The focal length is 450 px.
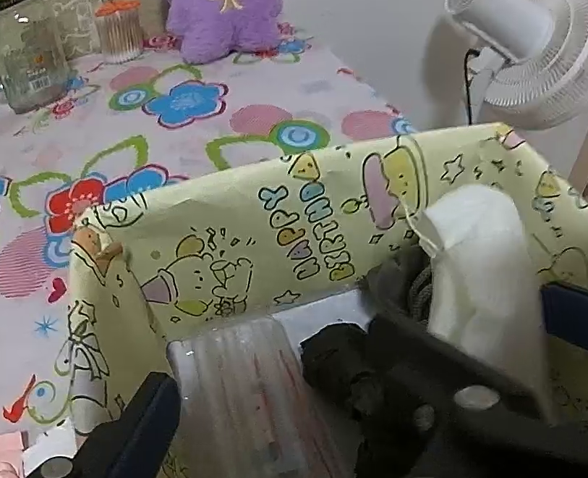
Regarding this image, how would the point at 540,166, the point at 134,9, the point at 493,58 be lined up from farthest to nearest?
the point at 493,58
the point at 134,9
the point at 540,166

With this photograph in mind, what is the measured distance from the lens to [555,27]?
537mm

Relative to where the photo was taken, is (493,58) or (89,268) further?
(493,58)

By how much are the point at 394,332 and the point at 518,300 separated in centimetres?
6.0

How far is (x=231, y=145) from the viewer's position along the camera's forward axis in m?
0.350

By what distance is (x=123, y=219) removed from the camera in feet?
0.500

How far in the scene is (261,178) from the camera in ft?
0.542

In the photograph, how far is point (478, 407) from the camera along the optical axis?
6.7cm

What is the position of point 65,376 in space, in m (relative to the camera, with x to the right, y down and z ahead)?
(-0.125, 0.073, 0.212)

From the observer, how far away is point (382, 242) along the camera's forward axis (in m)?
0.207

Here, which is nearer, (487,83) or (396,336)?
(396,336)

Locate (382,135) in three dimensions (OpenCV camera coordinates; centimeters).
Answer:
(7.3, -8.7, 36.0)

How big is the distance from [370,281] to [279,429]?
8.0cm

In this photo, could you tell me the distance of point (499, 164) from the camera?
0.194 meters

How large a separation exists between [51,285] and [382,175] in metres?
0.213

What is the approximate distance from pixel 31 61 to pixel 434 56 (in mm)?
673

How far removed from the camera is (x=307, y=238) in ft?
0.622

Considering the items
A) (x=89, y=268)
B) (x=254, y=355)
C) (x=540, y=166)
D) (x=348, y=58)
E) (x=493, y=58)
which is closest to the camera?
(x=89, y=268)

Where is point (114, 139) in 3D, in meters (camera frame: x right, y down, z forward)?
(-0.160, -0.090, 0.368)

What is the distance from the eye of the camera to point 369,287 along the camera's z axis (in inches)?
8.05

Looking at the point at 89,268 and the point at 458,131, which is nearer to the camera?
the point at 89,268

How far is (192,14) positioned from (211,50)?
0.157ft

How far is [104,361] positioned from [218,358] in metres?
0.084
